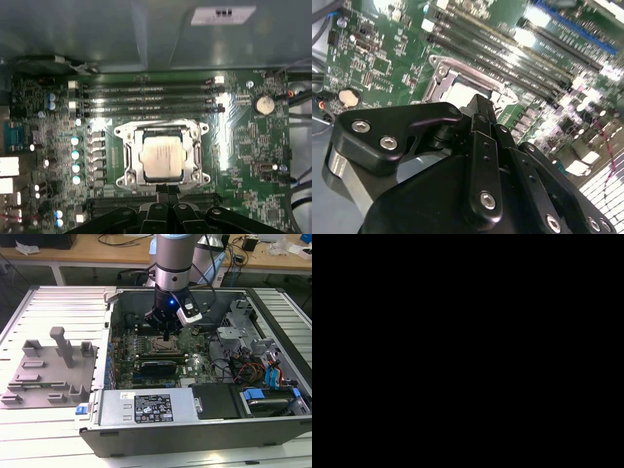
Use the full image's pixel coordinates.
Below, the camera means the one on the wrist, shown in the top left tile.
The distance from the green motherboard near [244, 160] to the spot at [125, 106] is 0.147 m.
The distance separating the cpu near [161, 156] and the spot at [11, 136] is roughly 0.160 m.
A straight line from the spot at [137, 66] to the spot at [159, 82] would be 0.029 m long.
